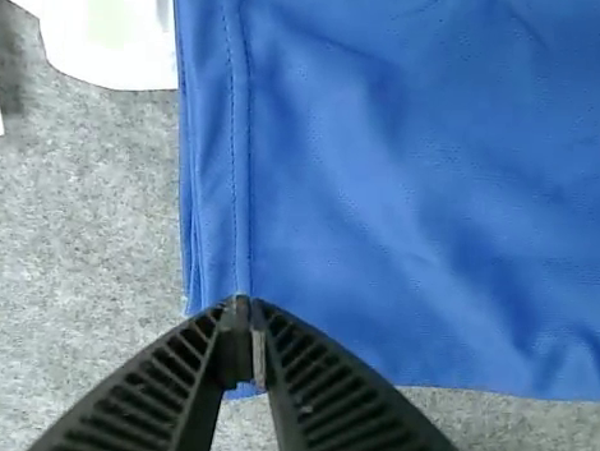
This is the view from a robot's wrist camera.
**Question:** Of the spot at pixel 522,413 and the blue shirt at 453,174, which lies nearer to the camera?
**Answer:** the blue shirt at 453,174

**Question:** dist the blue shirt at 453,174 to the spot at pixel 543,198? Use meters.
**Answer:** 0.034 m

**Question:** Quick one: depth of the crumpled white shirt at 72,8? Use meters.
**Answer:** 0.182 m

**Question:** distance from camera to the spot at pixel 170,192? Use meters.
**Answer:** 0.210 m

